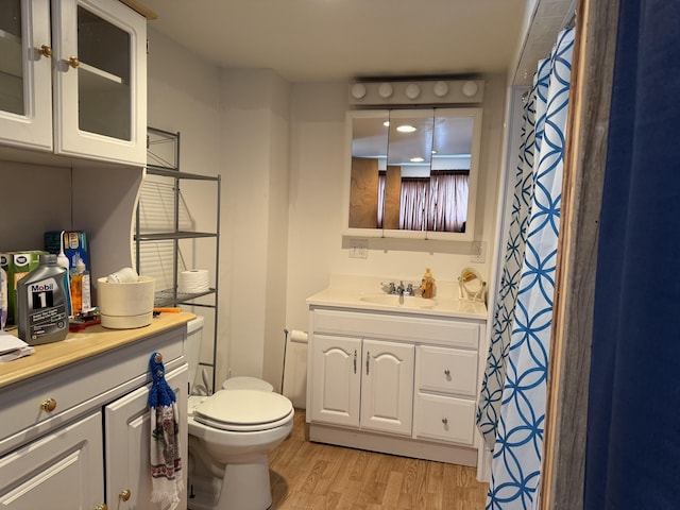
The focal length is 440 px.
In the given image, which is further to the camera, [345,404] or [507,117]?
[345,404]

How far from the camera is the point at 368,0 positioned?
1816 millimetres

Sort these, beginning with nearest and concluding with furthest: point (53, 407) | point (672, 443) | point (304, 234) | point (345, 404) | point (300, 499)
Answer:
point (672, 443), point (53, 407), point (300, 499), point (345, 404), point (304, 234)

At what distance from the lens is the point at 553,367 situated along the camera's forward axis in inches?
29.0

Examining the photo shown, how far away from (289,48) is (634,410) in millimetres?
2401

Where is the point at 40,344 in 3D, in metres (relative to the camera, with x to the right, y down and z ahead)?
(-0.86, 0.26, 1.26)

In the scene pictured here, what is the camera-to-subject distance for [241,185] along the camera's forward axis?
2.81 meters

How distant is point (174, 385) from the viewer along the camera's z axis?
5.46 feet

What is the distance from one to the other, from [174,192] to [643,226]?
2355mm

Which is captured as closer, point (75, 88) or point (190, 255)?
point (75, 88)

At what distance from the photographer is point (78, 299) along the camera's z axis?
1.58 m

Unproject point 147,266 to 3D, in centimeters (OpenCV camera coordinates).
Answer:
(-98, 6, 225)

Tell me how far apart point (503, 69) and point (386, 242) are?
126cm

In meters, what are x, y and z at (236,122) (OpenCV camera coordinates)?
(-0.65, -0.84, 2.78)

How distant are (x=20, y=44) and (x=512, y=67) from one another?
196 cm

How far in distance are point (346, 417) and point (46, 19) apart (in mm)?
2276

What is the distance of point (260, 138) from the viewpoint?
2.75 meters

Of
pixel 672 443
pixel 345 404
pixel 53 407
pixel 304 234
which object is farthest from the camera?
pixel 304 234

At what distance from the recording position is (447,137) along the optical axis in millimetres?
2746

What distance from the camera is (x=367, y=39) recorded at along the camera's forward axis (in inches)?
87.5

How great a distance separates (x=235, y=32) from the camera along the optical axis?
7.22ft

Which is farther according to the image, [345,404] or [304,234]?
[304,234]

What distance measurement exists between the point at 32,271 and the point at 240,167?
164 centimetres
